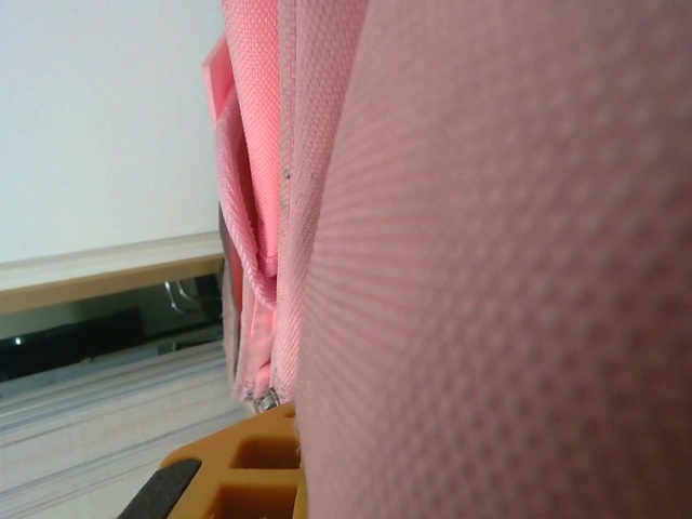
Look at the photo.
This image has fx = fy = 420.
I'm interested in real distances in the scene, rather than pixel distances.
distance the point at (228, 476) to the point at (257, 463) - 12mm.
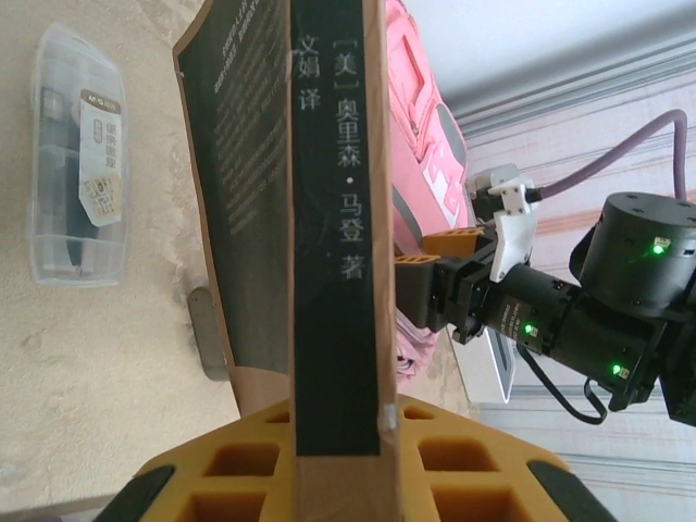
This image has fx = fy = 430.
distance the point at (137, 465) to the point at (138, 42) - 255mm.
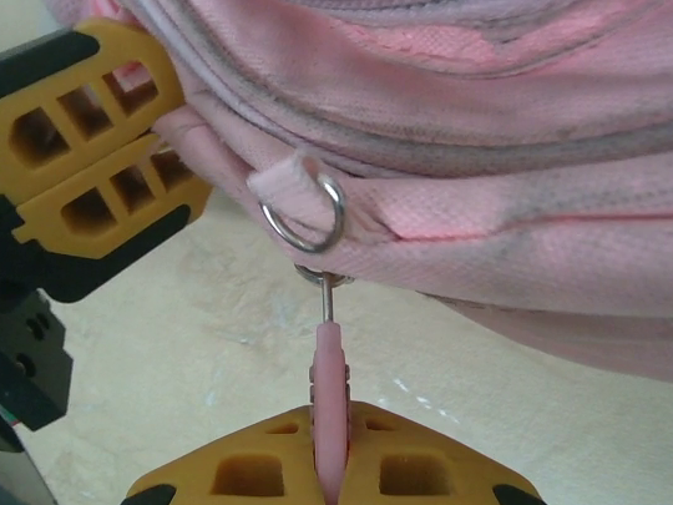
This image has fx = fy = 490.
distance the point at (87, 378) to the point at (363, 329) - 182mm.
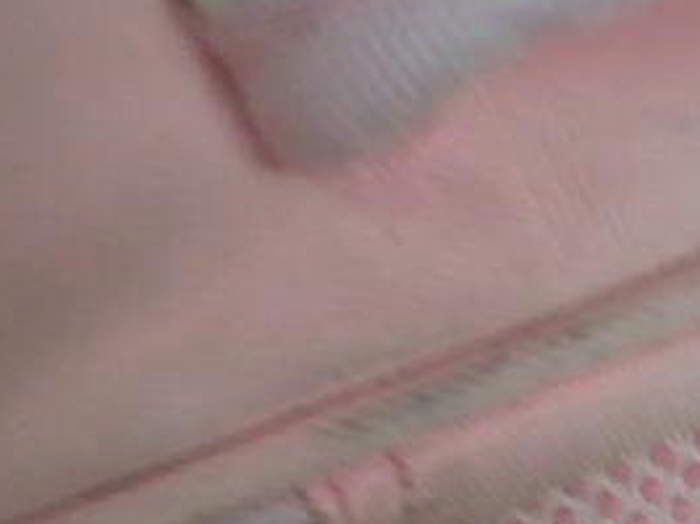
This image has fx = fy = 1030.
distance the point at (66, 292) to the point at (559, 276) - 37mm.
